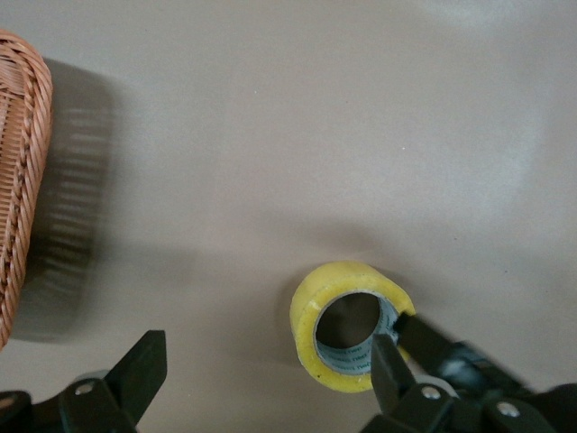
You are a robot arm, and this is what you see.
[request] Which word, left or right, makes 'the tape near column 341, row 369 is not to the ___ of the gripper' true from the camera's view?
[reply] Left
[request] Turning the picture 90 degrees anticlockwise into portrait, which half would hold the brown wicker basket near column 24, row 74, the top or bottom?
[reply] Bottom
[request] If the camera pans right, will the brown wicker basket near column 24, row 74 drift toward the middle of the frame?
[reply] No
